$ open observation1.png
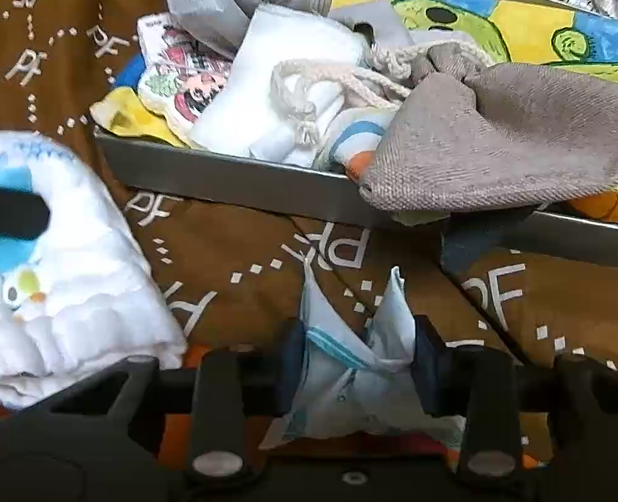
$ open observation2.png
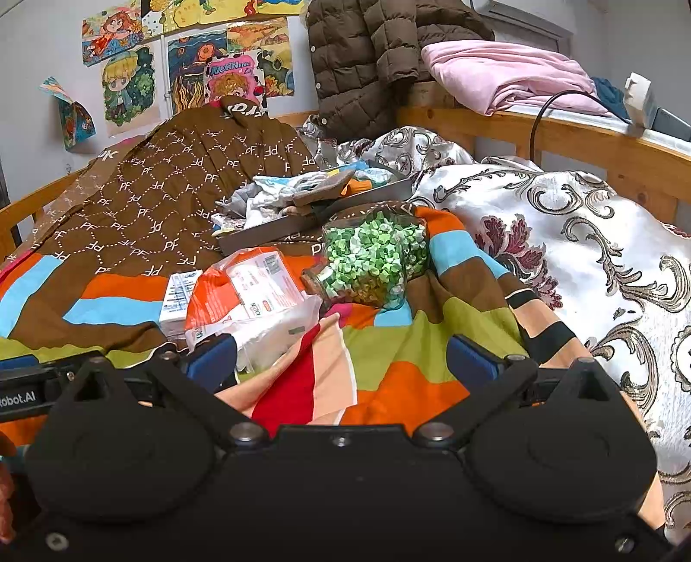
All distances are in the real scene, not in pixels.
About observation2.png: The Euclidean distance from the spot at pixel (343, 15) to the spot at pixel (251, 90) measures 24.2 inches.
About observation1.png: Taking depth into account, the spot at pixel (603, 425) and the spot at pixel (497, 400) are 0.8 inches apart.
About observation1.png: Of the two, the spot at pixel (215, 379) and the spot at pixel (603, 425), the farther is the spot at pixel (215, 379).
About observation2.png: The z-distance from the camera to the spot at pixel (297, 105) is 56.2 inches.
